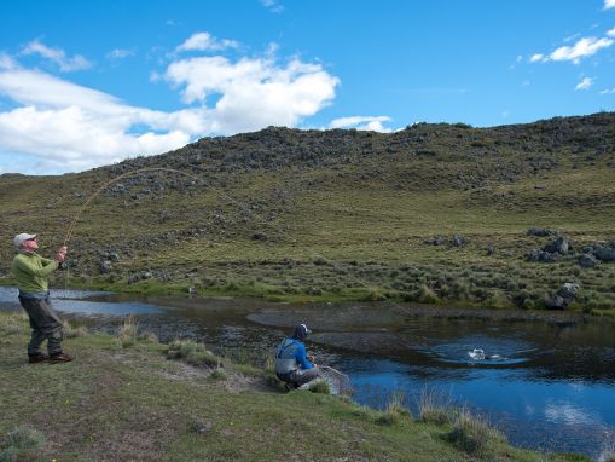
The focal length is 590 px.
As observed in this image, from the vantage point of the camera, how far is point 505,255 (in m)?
41.2

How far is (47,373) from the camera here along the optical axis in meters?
11.9

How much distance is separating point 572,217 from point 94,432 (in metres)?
54.6

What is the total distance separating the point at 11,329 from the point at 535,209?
53.4m

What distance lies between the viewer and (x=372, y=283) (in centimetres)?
3650

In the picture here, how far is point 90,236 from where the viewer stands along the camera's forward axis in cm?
5890

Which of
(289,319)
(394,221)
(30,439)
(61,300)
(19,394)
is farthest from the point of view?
(394,221)

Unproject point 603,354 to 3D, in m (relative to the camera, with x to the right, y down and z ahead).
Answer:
(10.08, 4.22, 19.57)

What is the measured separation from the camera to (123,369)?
1303 cm

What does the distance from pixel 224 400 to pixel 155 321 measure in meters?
17.1

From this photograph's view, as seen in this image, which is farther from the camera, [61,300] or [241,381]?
[61,300]

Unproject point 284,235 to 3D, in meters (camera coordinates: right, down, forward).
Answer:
(-2.24, 0.42, 57.79)

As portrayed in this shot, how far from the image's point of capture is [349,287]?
117ft

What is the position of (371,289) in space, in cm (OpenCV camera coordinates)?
(375, 342, 3405)

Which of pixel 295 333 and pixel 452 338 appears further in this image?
pixel 452 338

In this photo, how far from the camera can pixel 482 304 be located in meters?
30.2

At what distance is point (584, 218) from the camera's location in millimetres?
54163

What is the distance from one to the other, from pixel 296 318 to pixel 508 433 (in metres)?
16.4

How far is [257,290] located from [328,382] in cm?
2302

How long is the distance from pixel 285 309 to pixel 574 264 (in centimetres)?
1848

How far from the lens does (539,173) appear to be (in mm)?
73675

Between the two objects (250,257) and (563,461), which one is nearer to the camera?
(563,461)

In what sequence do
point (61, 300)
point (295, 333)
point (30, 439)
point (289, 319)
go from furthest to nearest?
point (61, 300) → point (289, 319) → point (295, 333) → point (30, 439)
